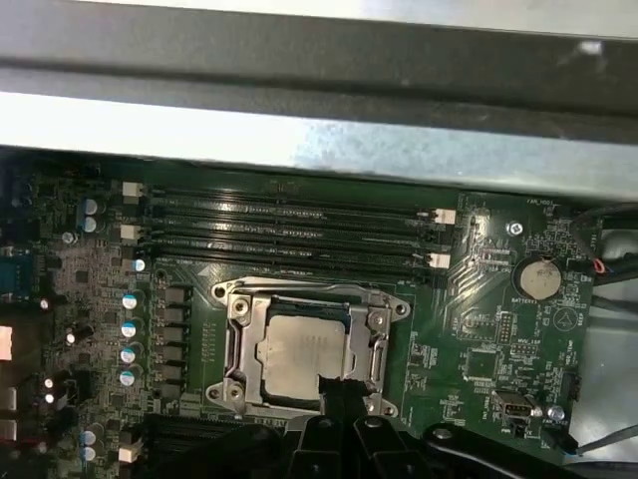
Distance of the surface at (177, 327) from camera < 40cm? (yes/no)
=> yes
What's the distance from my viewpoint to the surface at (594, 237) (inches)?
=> 7.8
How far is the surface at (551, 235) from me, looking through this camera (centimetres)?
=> 19.9
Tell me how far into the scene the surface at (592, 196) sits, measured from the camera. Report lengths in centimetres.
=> 5.2
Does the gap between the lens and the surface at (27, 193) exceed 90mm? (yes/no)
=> yes
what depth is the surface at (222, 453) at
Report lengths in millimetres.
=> 101
